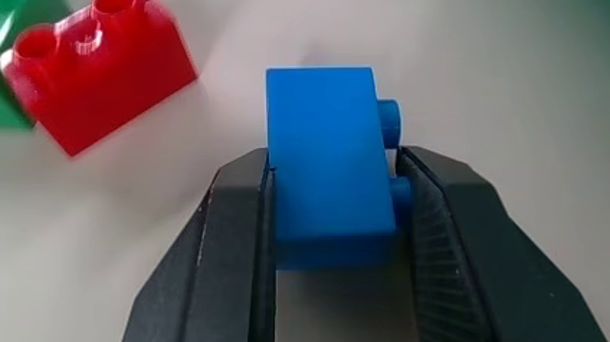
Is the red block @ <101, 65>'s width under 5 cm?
Yes
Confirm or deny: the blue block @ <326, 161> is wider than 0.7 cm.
Yes
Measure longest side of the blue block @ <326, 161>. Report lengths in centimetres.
3.4 cm
